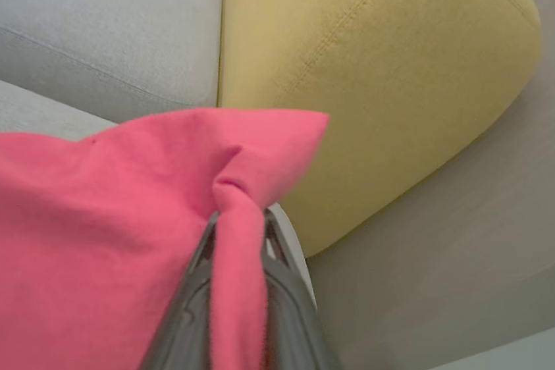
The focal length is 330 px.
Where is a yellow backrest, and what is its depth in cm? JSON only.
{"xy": [363, 61], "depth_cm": 36.4}
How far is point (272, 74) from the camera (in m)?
0.429
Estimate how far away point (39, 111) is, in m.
0.307
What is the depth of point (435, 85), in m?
0.376
